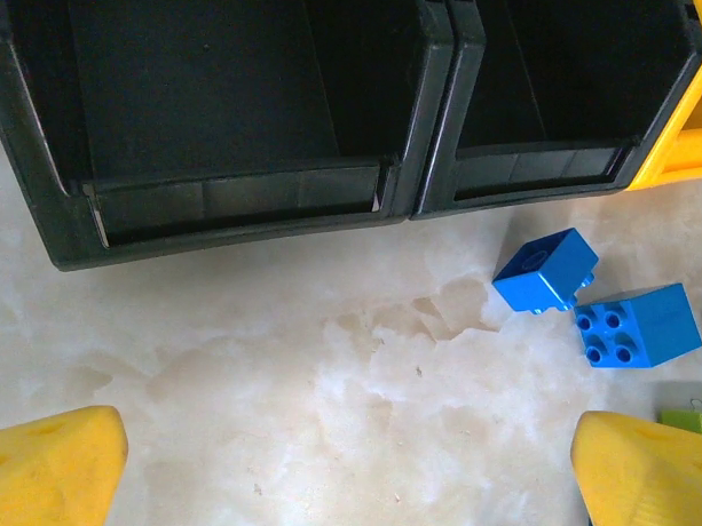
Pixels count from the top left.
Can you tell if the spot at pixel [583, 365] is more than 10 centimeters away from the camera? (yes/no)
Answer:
Yes
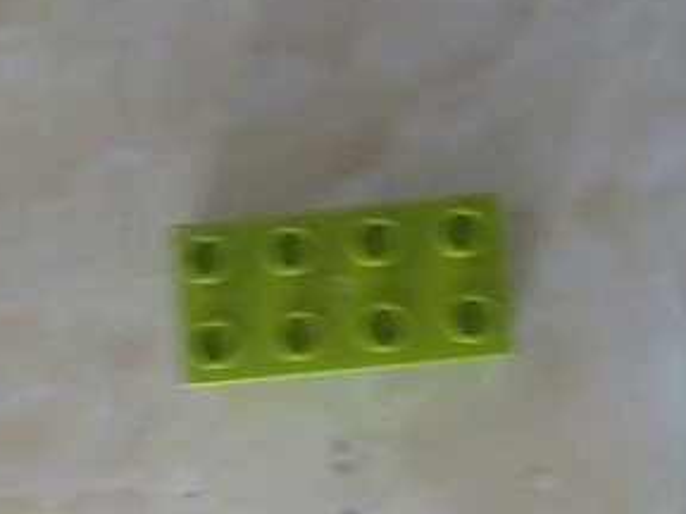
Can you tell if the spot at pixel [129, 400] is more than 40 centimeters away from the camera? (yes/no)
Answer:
No
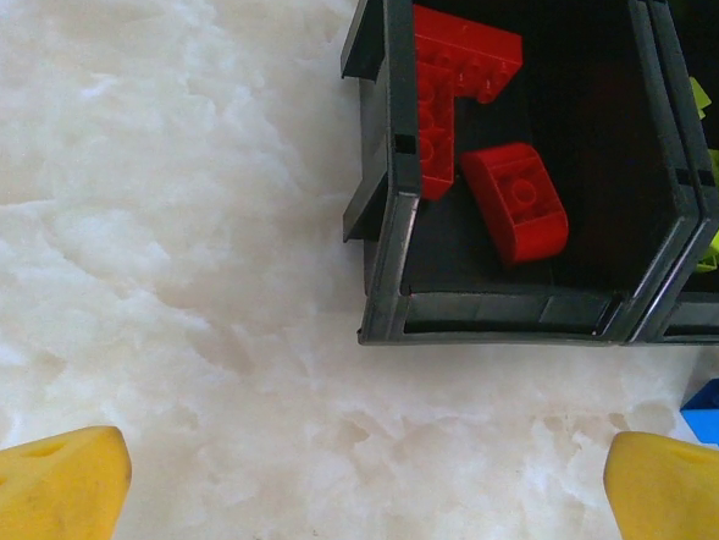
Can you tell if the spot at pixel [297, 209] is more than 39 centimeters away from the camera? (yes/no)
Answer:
No
